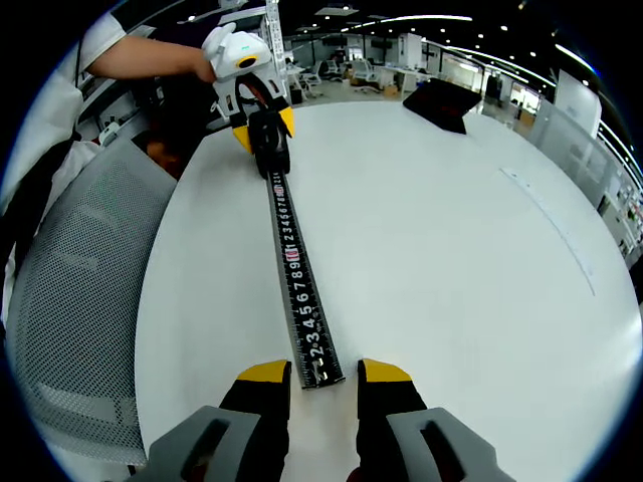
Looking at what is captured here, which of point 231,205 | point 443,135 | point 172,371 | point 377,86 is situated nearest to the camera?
point 172,371

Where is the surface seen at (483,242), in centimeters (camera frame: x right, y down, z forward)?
(17.3, -1.4, 18.4)

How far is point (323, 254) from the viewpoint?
187mm

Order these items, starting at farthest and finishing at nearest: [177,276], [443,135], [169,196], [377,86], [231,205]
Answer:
[377,86], [443,135], [169,196], [231,205], [177,276]

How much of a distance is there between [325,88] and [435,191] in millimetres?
4631

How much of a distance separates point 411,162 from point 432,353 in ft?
0.86

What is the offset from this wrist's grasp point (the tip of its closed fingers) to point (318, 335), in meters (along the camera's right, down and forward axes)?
(-0.008, -0.009, 0.006)

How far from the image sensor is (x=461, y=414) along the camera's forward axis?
9.7 centimetres

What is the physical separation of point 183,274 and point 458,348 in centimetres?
25.9

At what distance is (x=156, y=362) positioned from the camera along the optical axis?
0.419ft

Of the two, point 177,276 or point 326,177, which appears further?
point 326,177

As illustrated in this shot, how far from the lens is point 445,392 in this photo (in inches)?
4.35

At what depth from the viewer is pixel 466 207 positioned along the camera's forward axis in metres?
0.22

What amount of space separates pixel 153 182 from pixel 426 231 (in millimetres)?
427

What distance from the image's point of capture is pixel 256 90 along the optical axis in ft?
0.81

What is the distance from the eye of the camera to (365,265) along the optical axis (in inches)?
7.02

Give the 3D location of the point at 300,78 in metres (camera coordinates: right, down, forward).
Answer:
(-0.492, -3.667, 3.279)

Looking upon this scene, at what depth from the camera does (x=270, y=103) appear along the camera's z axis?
25.2 centimetres

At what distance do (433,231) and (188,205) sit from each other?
12.49 inches

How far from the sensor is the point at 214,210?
240 mm

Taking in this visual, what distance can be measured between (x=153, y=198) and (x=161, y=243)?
4.99 inches

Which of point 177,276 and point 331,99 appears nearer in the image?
point 177,276

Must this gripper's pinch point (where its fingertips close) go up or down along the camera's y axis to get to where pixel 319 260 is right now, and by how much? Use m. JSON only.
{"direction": "up", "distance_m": 0.057}

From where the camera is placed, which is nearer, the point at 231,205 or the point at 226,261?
the point at 226,261

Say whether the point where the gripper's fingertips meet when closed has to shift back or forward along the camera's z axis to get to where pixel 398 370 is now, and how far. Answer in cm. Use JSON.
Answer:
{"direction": "back", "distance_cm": 3.5}

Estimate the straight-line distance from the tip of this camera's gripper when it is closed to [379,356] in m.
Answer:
0.04

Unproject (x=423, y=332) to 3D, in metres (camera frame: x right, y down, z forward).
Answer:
(0.074, 0.058, 0.140)
